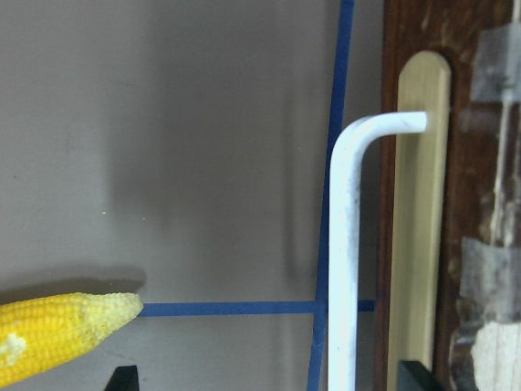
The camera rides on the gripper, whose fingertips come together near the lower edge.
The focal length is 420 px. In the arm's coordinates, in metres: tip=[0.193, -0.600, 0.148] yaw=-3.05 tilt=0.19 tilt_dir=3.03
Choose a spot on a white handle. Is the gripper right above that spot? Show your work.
White handle: at (351, 145)
Where the gripper would land: (212, 271)
Offset right in the image ≈ 0.033 m
Offset up in the image ≈ 0.084 m
Image right, in the arm's axes = (cos(yaw), sin(yaw)) = (cos(-3.05), sin(-3.05)) = (-0.996, -0.091)
Image up, in the arm's axes = (-sin(yaw), cos(yaw)) = (0.091, -0.996)
Move = offset right × image right + offset up × image up = 0.033 × (-0.996, -0.091) + 0.084 × (0.091, -0.996) = (-0.025, -0.087) m
Target = tip + move = (0.193, -0.600) + (-0.025, -0.087) = (0.168, -0.687) m
Length of the move = √((-0.025)² + (-0.087)²) = 0.091 m
Lined up (within 0.02 m)? 0.091 ≥ 0.02, so no
